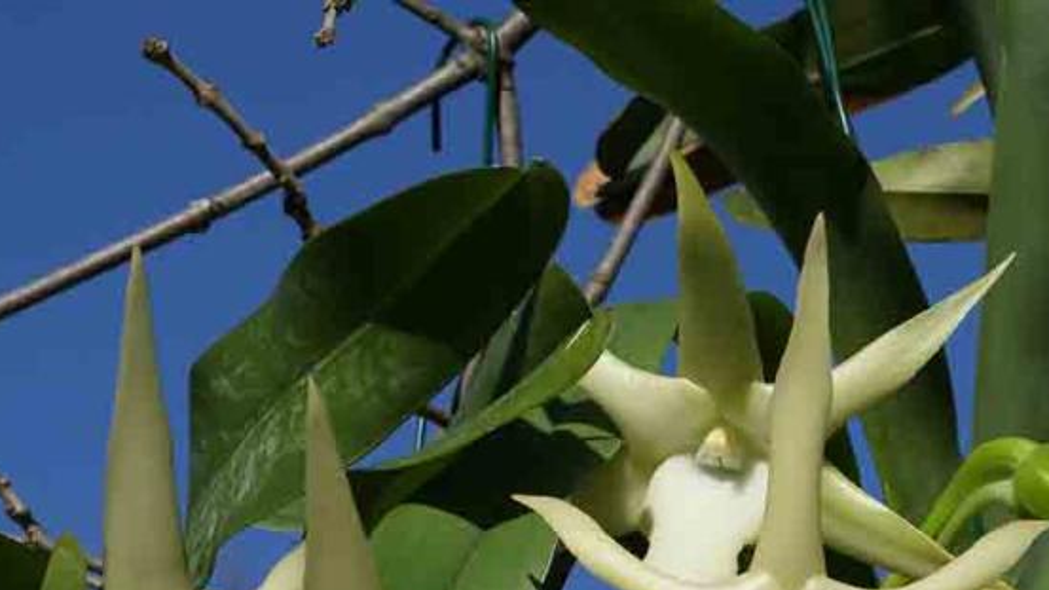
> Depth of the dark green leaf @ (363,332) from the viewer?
approx. 83.7 centimeters
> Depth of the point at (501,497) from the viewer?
approx. 85.3 centimeters
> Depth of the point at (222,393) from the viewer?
approx. 83.5 centimeters
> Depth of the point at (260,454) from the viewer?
approx. 83.0 centimeters
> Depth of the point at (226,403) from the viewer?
approx. 83.5 centimeters
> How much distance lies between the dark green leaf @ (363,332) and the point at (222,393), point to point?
approx. 3.7 centimeters
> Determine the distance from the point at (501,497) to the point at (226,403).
approx. 7.1 centimeters
